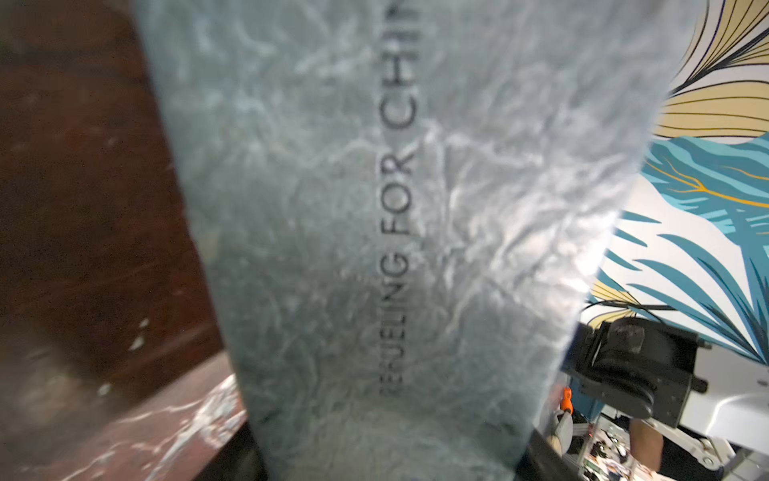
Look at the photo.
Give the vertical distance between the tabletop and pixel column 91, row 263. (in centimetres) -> 0.0 cm
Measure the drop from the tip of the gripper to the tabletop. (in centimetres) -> 5.3 cm
